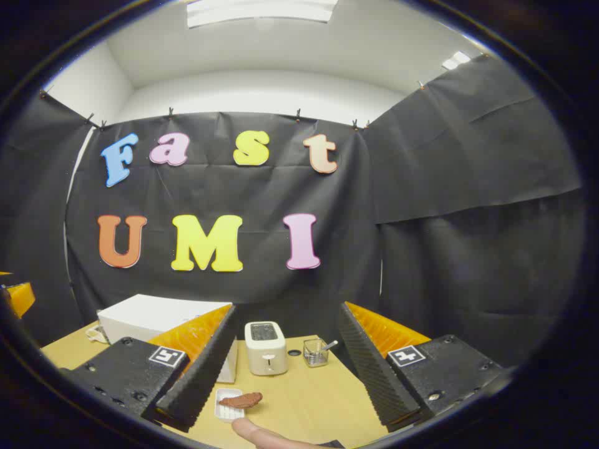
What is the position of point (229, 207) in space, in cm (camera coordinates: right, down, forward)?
(-34.6, -9.4, 94.4)

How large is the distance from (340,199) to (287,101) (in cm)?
95.3

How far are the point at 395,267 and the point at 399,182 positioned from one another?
0.47 meters

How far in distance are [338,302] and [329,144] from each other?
1.02 m

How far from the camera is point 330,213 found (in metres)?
1.02

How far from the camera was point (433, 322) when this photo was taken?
614mm

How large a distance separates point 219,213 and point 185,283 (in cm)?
43.1

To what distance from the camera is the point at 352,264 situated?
1.01 meters

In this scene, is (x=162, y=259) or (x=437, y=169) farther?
(x=162, y=259)

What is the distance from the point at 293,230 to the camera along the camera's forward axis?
3.221 feet

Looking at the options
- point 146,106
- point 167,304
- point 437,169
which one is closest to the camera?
point 167,304

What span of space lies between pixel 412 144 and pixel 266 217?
84.5 centimetres

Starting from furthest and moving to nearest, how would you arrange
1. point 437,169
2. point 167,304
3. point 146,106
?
point 146,106 → point 437,169 → point 167,304

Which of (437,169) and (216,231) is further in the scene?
(216,231)

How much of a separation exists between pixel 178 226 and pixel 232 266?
0.35 m

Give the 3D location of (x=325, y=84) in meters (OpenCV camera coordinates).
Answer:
(0.269, -1.406, 1.349)

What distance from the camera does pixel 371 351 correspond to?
0.252 feet

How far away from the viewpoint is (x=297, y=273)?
951 mm

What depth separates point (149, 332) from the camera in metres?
0.36

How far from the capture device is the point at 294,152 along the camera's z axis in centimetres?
107.0

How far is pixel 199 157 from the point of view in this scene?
935 mm

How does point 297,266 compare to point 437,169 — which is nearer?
point 437,169

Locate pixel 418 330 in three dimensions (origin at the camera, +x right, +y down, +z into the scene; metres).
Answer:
(0.569, 0.544, 0.674)
